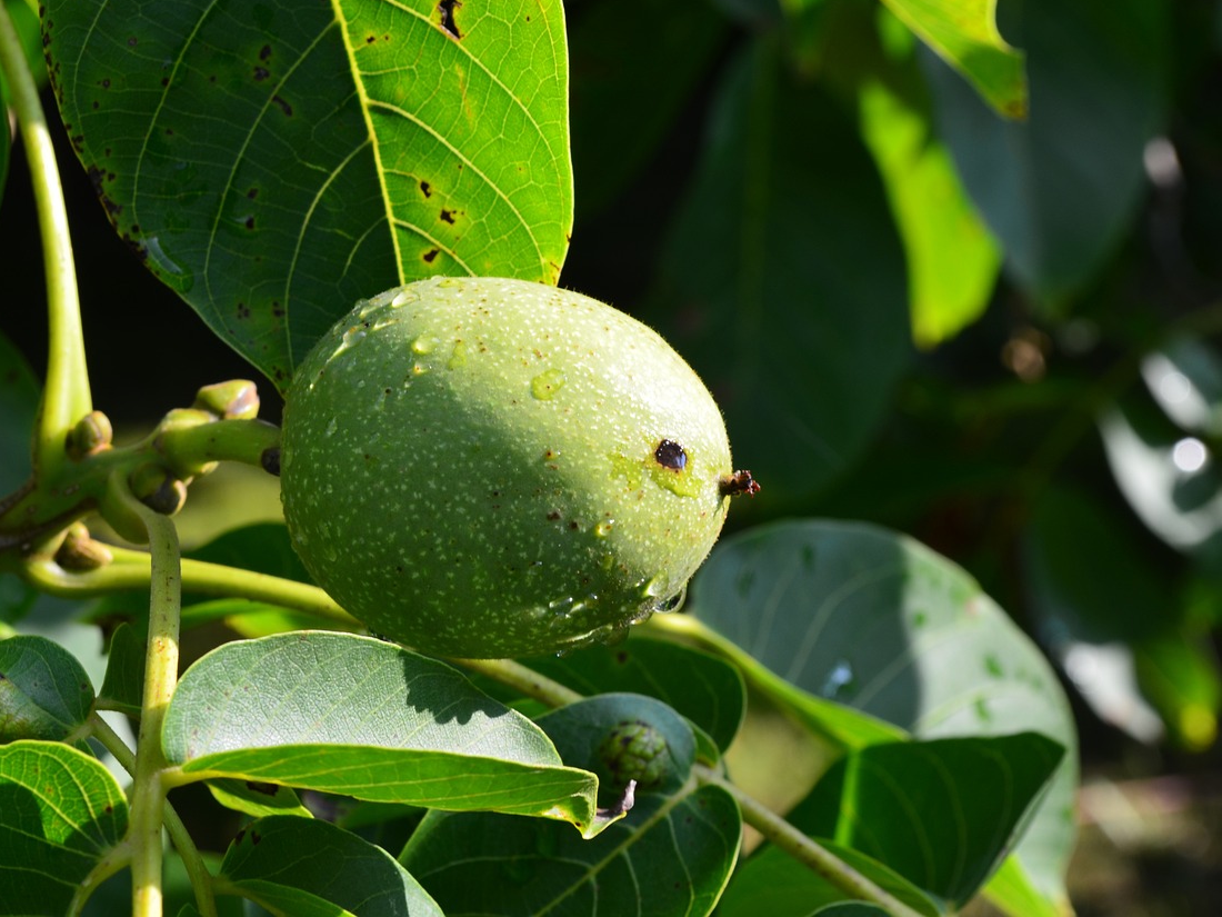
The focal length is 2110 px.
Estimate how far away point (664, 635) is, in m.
0.283
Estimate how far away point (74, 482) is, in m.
0.251
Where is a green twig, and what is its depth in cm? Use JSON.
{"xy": [191, 582], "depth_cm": 25.3}
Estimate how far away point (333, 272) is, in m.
0.250
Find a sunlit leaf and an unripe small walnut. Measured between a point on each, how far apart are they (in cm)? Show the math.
Sunlit leaf: pixel (364, 730), depth: about 20.8 cm
Unripe small walnut: pixel (501, 467), depth: about 21.2 cm
Difference in the image plane: about 2.9 cm
Depth difference = 21.2 - 20.8 = 0.4 cm
Total distance = sqrt(difference in the image plane^2 + depth difference^2) = sqrt(2.9^2 + 0.4^2) = 2.9 cm
